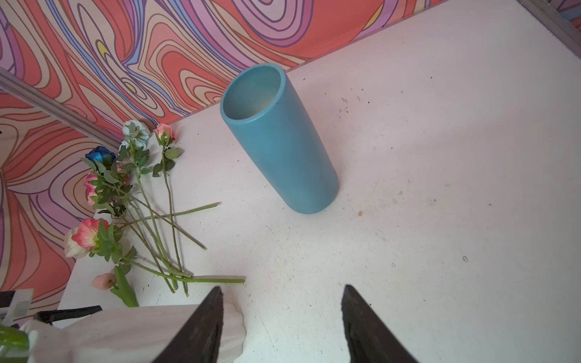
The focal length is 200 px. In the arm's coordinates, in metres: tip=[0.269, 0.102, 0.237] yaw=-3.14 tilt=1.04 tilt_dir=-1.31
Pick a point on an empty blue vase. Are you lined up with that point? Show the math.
Empty blue vase: at (280, 141)
Spot straight below the gripper: (347, 304)
Error right in the image ≈ -0.022 m
Error up in the image ≈ 0.129 m
Image right, in the arm's axes = (cos(yaw), sin(yaw)) = (cos(-3.14), sin(-3.14)) = (-1.000, -0.002)
Image up, in the arm's axes = (-sin(yaw), cos(yaw)) = (0.002, -1.000)
Move = error right × image right + error up × image up = -0.022 × (-1.000, -0.002) + 0.129 × (0.002, -1.000) = (0.022, -0.129) m
Goal = tip + move = (0.269, 0.102) + (0.022, -0.129) = (0.291, -0.027) m
Distance to move = √(0.022² + (-0.129)²) = 0.131 m
Lined up (within 0.02 m)? 0.131 ≥ 0.02, so no
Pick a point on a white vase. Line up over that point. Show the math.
White vase: at (125, 333)
Spot straight below the gripper: (347, 304)
Error right in the image ≈ -0.175 m
Error up in the image ≈ -0.025 m
Image right, in the arm's axes = (cos(yaw), sin(yaw)) = (cos(-3.14), sin(-3.14)) = (-1.000, -0.002)
Image up, in the arm's axes = (-sin(yaw), cos(yaw)) = (0.002, -1.000)
Move = error right × image right + error up × image up = -0.175 × (-1.000, -0.002) + (-0.025) × (0.002, -1.000) = (0.175, 0.025) m
Goal = tip + move = (0.269, 0.102) + (0.175, 0.025) = (0.444, 0.127) m
Distance to move = √(0.175² + 0.025²) = 0.177 m
Already lined up (within 0.02 m)? 0.177 ≥ 0.02, so no
